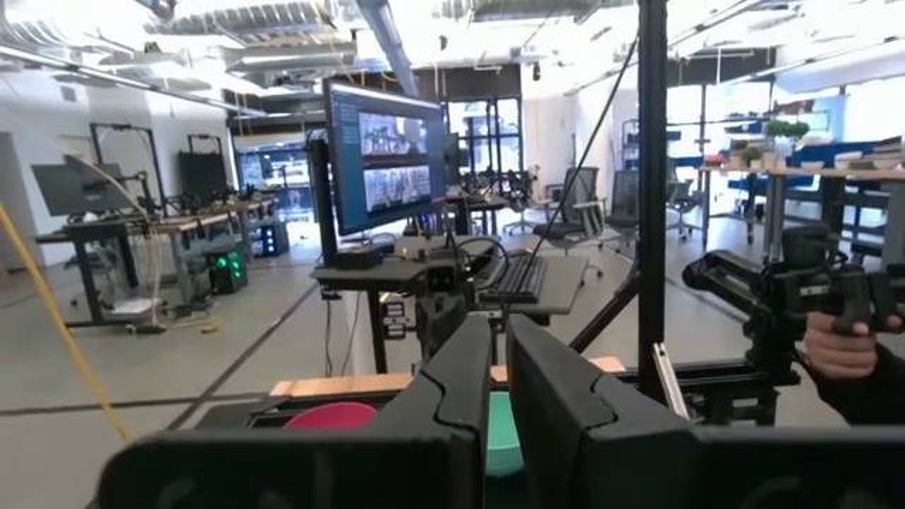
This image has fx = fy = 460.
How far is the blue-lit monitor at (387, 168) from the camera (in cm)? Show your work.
Real size ≈ 41.1 cm
Endpoints: (382, 92), (392, 221)
Size in the image = sqrt((392 - 382)^2 + (221 - 92)^2) = 129 px
Distance = focal length * real size / size in the image = 460 * 41.1 / 129 = 146.6 cm
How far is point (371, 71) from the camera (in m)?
5.909
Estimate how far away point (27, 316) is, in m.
4.366
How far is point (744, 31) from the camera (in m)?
5.097
